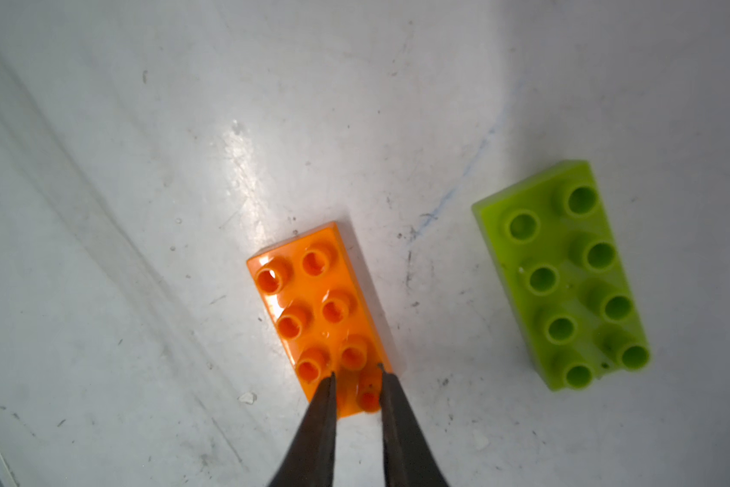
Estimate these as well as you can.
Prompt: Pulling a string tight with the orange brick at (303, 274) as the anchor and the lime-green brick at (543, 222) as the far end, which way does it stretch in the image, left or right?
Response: right

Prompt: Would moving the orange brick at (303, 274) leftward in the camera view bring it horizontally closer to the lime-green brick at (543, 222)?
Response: no

